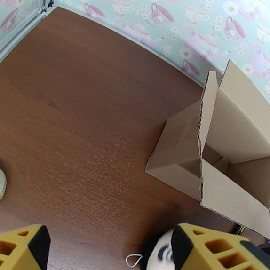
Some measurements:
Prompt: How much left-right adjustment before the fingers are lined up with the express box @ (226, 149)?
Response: right: 28 centimetres

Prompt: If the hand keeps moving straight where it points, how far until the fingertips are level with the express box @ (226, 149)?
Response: around 30 centimetres

